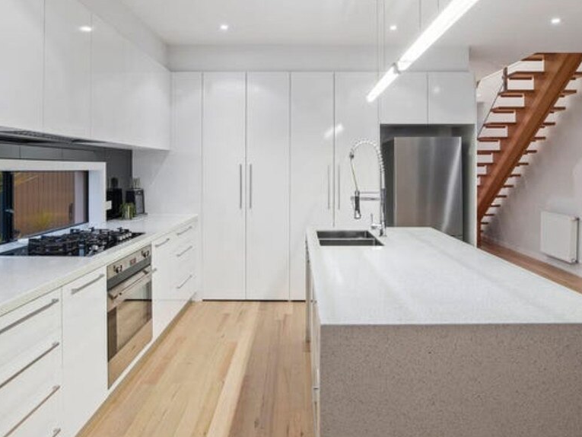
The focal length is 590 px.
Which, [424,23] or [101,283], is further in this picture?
[424,23]

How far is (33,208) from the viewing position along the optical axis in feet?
12.2

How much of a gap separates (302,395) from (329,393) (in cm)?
173

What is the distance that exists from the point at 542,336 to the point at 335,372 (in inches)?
23.4

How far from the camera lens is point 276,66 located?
5785mm

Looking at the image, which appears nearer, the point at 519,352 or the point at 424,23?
the point at 519,352

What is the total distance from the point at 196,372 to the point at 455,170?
327 cm

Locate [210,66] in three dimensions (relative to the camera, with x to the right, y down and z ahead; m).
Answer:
(-0.78, -1.47, 5.79)

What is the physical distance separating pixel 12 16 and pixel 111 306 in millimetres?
1438

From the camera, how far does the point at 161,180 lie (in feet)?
18.7

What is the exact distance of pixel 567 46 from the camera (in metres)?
5.69

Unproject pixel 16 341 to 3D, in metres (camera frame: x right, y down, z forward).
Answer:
(-0.94, 0.42, 2.05)

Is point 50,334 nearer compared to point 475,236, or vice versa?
point 50,334

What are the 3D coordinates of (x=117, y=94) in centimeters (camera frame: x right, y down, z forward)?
(-118, -85, 408)

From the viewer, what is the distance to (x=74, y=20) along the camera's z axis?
3282mm

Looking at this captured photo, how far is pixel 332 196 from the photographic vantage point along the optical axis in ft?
18.5

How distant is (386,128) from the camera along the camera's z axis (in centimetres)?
626

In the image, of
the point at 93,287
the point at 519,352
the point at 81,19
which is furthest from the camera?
the point at 81,19

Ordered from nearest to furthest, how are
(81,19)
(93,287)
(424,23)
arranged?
(93,287), (81,19), (424,23)

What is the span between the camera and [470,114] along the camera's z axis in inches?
221

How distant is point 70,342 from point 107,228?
1958 millimetres

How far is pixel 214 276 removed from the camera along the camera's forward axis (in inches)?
226

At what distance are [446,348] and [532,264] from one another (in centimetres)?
677
